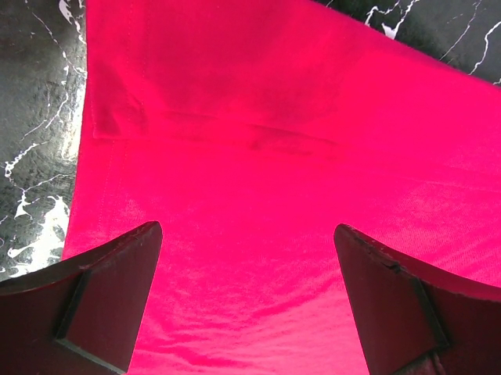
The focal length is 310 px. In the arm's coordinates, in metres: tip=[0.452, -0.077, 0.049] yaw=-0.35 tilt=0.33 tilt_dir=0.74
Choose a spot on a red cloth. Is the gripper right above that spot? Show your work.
Red cloth: at (254, 125)
Going straight down, the gripper lands at: (239, 191)
Error right in the image ≈ 0.008 m
Error up in the image ≈ 0.040 m
Image right, in the arm's axes = (cos(yaw), sin(yaw)) = (cos(-0.35), sin(-0.35)) = (0.939, -0.343)
Image up, in the arm's axes = (-sin(yaw), cos(yaw)) = (0.343, 0.939)
Move = error right × image right + error up × image up = 0.008 × (0.939, -0.343) + 0.040 × (0.343, 0.939) = (0.021, 0.035) m
Goal = tip + move = (0.452, -0.077) + (0.021, 0.035) = (0.473, -0.042) m
Length of the move = √(0.021² + 0.035²) = 0.041 m
Lined up (within 0.02 m)? 0.041 ≥ 0.02, so no
